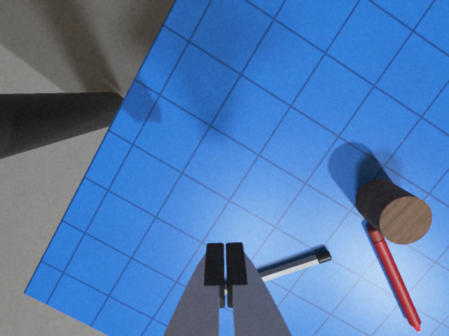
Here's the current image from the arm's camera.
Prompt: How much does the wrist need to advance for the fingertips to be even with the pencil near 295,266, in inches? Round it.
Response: roughly 3 inches

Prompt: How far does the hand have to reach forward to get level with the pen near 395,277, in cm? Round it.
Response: roughly 8 centimetres

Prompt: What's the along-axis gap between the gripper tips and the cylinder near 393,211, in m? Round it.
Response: roughly 0.05 metres

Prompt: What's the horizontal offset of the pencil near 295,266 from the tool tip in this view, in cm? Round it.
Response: right: 6 centimetres

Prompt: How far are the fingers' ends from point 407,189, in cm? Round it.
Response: roughly 17 centimetres

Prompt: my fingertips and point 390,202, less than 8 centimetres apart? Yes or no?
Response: no

